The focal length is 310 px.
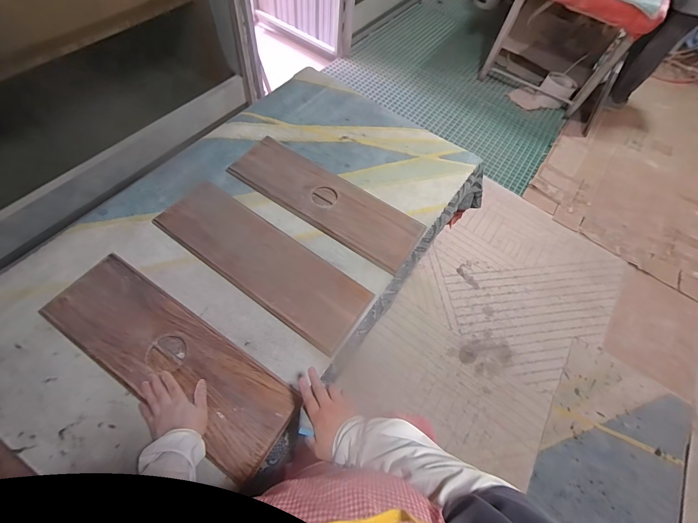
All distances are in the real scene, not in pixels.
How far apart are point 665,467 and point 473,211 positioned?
53.94 inches

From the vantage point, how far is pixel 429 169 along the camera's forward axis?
0.944 m

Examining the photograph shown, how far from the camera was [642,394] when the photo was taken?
1.357m

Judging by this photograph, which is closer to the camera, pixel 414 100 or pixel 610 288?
pixel 610 288

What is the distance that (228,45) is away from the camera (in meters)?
1.641

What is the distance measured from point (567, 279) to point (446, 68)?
1.872 m

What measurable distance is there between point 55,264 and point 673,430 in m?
2.258

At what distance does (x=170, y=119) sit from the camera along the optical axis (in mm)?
1568

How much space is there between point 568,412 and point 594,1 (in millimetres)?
2174

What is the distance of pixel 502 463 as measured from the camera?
121.8cm

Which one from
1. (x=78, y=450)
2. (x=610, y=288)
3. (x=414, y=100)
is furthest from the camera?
(x=414, y=100)

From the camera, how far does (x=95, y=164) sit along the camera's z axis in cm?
140.3

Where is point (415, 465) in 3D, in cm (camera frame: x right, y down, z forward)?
(8.5, 26.1, 39.1)

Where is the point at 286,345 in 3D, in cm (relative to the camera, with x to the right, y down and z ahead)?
(-13.7, 18.4, 67.2)

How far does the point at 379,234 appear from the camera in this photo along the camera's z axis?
812mm

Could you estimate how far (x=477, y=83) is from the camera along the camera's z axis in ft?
7.857

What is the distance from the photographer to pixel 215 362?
1.999 ft

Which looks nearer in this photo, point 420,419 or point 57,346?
point 57,346

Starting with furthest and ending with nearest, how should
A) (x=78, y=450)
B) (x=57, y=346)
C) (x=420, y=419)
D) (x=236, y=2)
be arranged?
(x=236, y=2) → (x=420, y=419) → (x=57, y=346) → (x=78, y=450)

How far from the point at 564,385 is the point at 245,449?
4.655ft

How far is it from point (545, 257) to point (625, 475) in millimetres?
998

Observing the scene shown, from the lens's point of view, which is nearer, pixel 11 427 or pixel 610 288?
pixel 11 427

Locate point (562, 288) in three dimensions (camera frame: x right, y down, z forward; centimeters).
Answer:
(111.8, 14.4, 160.2)
